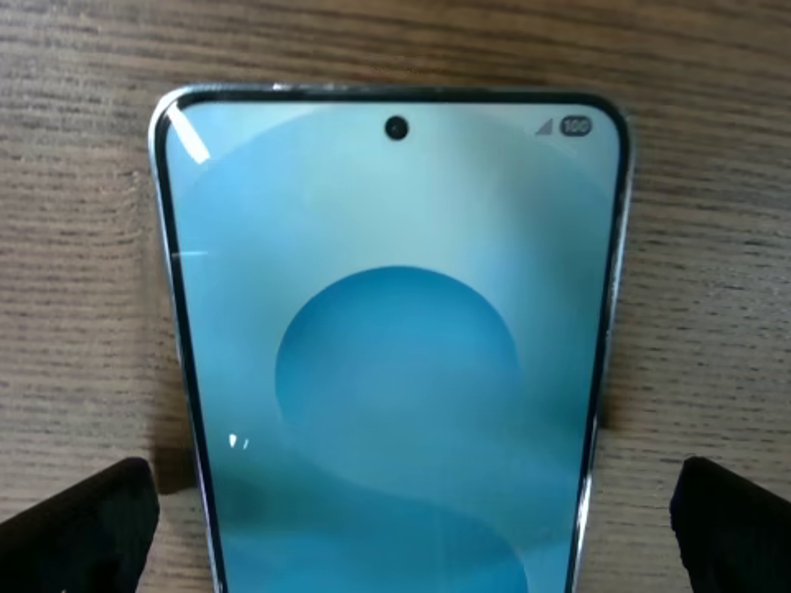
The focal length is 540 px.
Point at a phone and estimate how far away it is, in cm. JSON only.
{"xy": [394, 219], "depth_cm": 8.4}
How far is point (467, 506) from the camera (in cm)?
10.2
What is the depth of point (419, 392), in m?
0.093
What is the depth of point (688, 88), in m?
0.086
